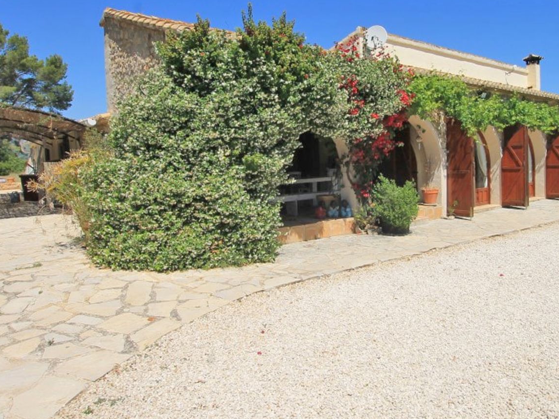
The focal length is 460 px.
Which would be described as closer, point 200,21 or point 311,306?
point 311,306

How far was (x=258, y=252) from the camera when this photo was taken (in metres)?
6.96

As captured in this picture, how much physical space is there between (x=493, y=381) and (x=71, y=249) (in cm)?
711

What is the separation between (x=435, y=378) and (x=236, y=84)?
4984mm

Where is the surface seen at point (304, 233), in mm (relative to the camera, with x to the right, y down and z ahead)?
(492, 444, 8791)

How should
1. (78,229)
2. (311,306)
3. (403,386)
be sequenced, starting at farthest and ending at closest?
(78,229), (311,306), (403,386)

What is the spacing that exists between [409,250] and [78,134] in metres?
11.7

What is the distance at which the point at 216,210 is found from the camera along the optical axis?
21.8 feet

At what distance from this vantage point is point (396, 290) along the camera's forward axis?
561 cm

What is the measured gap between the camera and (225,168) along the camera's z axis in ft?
22.5

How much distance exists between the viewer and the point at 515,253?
741cm

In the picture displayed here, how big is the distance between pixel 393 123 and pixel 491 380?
6.57m

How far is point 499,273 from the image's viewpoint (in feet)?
20.5

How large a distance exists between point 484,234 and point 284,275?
4824 mm

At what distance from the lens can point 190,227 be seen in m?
6.68

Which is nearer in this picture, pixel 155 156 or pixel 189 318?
pixel 189 318

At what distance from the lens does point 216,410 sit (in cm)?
321

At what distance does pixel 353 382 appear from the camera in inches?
136

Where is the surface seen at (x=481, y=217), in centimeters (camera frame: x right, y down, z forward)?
(502, 19, 1108)

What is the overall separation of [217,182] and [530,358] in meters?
4.45

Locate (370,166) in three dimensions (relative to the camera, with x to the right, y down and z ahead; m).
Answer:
(1.92, -0.91, 9.52)

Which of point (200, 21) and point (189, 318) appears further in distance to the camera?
point (200, 21)

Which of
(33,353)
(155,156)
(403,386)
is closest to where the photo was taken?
(403,386)
